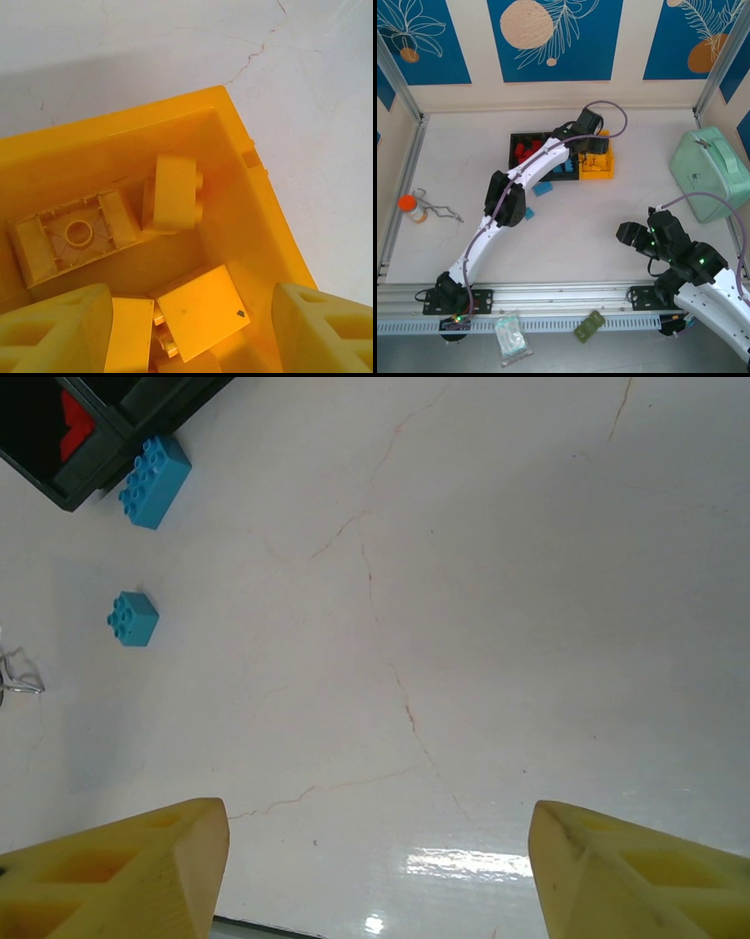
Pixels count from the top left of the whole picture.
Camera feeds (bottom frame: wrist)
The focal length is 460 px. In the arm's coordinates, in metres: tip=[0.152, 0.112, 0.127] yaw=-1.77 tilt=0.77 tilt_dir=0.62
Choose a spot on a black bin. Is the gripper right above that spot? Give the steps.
Black bin: at (129, 412)
Going straight down, the gripper lands at: (542, 745)
Gap right in the image ≈ -0.265 m
Gap up in the image ≈ 0.208 m
Image right, in the arm's axes = (cos(yaw), sin(yaw)) = (cos(-1.77), sin(-1.77)) = (-0.198, -0.980)
Image up, in the arm's axes = (-sin(yaw), cos(yaw)) = (0.980, -0.198)
Move = gap right × image right + gap up × image up = -0.265 × (-0.198, -0.980) + 0.208 × (0.980, -0.198) = (0.256, 0.219) m
Target = tip + move = (0.152, 0.112) + (0.256, 0.219) = (0.408, 0.331) m
Length of the move = √(0.256² + 0.219²) = 0.337 m
Lined up (within 0.02 m)? 0.337 ≥ 0.02, so no
